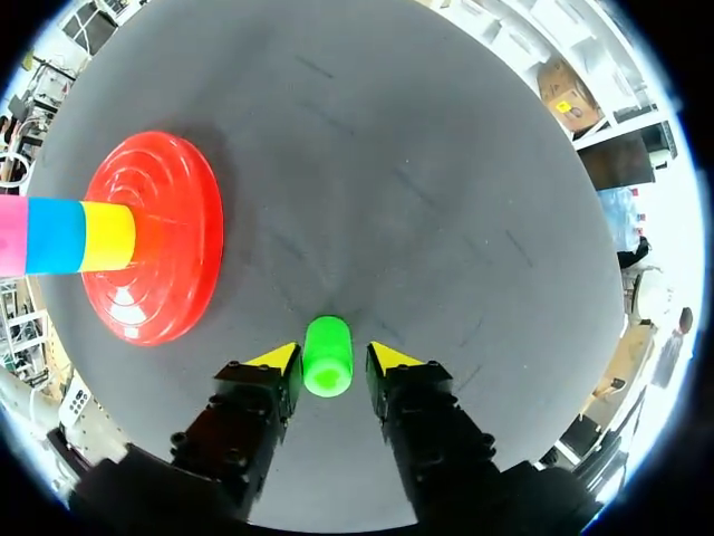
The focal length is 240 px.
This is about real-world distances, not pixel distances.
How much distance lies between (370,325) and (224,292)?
100 mm

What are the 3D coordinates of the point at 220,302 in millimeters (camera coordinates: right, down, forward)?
(-85, 28, 145)

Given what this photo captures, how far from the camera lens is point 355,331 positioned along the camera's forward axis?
149 mm

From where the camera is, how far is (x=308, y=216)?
143 mm

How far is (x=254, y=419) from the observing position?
0.197 feet

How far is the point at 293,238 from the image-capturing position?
0.14 meters

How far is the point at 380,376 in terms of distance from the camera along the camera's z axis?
0.08 m

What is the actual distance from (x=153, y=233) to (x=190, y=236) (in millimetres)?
30

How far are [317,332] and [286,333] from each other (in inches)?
1.28

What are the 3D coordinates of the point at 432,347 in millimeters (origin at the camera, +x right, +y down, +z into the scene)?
(63, 62, 151)

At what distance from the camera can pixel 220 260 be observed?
0.469ft

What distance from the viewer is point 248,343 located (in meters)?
0.15

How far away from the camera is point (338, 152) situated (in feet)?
0.46

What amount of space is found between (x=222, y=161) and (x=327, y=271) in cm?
10.6

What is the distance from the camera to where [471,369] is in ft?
0.51

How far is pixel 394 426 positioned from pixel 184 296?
0.448 feet

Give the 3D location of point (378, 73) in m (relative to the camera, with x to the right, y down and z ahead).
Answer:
(0.027, -0.142, 0.135)

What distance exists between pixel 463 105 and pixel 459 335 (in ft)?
0.58
